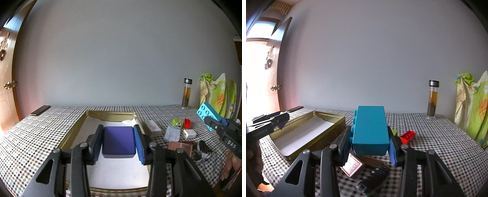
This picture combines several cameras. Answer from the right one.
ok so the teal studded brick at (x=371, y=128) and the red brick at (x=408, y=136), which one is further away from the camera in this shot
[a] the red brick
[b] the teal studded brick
a
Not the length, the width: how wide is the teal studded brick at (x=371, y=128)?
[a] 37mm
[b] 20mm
a
